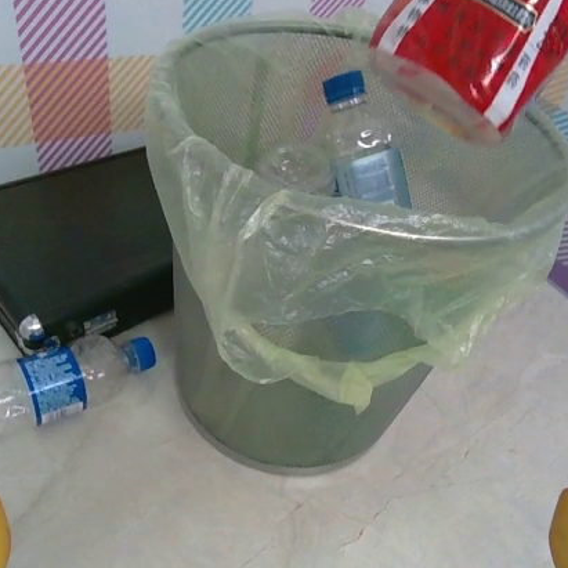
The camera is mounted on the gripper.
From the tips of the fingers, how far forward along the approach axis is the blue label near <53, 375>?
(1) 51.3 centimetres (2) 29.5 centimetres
2
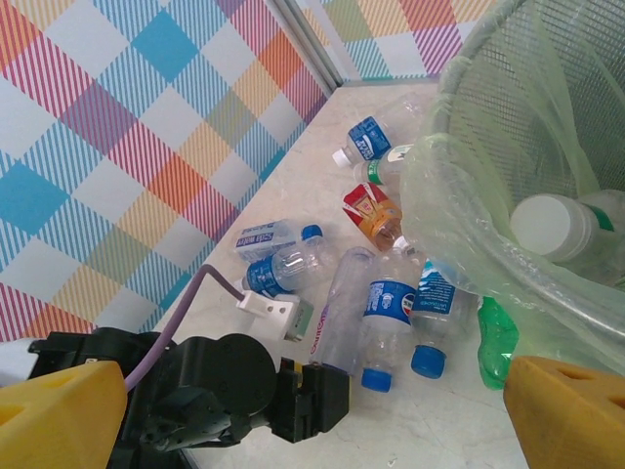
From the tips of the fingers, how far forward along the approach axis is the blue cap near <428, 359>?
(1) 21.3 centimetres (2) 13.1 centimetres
1
